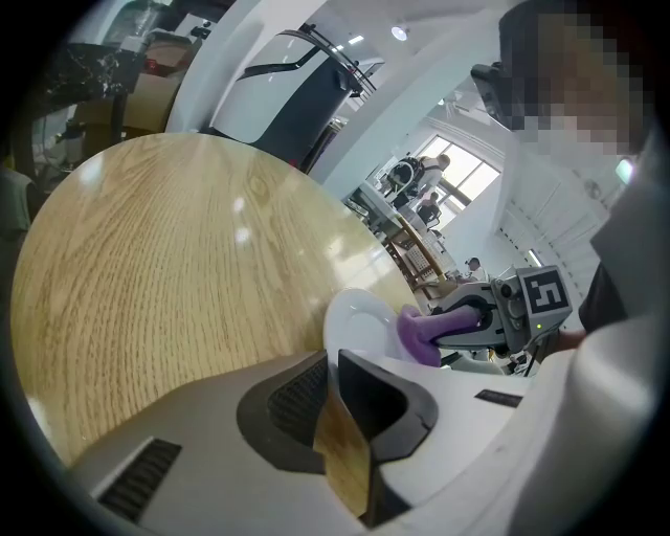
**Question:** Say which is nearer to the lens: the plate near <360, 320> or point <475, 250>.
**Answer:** the plate near <360, 320>

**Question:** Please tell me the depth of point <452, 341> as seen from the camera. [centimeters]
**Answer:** 16.5 centimeters

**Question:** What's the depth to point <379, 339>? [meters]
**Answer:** 0.167 meters

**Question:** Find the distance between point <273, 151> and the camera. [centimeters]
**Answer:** 85.7 centimeters

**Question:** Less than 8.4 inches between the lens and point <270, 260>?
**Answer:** yes

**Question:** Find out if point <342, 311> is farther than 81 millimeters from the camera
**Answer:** yes

